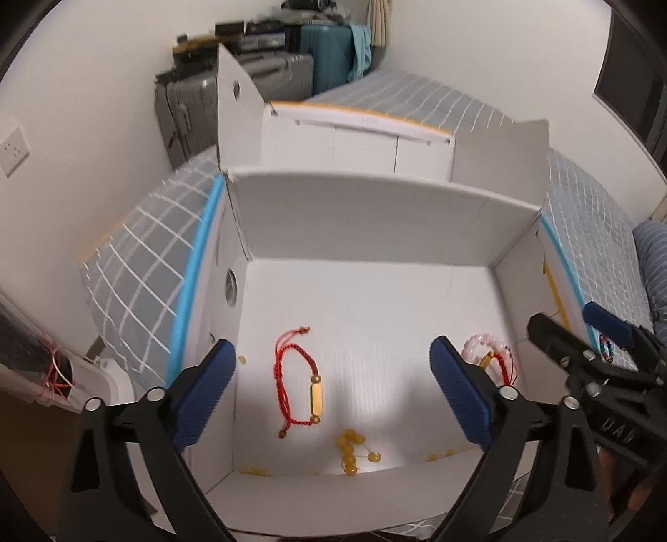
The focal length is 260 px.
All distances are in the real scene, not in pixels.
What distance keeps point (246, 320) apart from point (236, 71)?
0.809 ft

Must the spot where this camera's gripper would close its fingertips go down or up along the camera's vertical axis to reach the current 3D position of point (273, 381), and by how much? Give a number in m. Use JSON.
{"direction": "down", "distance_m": 0.062}

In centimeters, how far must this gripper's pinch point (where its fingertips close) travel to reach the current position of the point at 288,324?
12.1

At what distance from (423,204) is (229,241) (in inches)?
6.82

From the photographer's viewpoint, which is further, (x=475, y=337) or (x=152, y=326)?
(x=475, y=337)

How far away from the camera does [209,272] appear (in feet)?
0.497

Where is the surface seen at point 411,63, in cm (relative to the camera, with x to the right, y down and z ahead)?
(36.0, -95.5, 83.4)

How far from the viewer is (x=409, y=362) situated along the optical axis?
0.769 ft

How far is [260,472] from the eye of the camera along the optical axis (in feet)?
0.542

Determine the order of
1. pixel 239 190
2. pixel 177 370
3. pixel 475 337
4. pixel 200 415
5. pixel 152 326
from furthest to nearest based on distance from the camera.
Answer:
pixel 475 337, pixel 152 326, pixel 239 190, pixel 177 370, pixel 200 415

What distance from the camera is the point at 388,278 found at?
0.284 meters

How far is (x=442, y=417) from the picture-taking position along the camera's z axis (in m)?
0.204

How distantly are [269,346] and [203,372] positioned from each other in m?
0.155

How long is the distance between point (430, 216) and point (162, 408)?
246mm

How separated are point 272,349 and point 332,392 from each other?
0.068 meters

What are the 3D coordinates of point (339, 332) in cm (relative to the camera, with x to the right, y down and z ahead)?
(0.8, 5.7, 24.5)

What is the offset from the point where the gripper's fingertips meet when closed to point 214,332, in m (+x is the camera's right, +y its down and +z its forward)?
(-0.083, 0.007, 0.034)

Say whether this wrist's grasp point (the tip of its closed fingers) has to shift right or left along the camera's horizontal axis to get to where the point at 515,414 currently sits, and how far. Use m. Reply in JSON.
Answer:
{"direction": "right", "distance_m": 0.055}

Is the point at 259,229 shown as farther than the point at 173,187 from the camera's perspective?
No

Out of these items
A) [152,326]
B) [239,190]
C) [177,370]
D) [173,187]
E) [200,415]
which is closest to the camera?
[200,415]

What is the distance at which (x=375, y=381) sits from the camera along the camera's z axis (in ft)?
0.727

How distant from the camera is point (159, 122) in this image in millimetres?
519

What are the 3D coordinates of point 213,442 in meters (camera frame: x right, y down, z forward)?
(-0.083, 0.118, 0.137)

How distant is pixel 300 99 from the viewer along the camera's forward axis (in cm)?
67.0

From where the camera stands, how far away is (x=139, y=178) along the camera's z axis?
1.879 ft

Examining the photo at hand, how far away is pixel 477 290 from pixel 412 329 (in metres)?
0.114
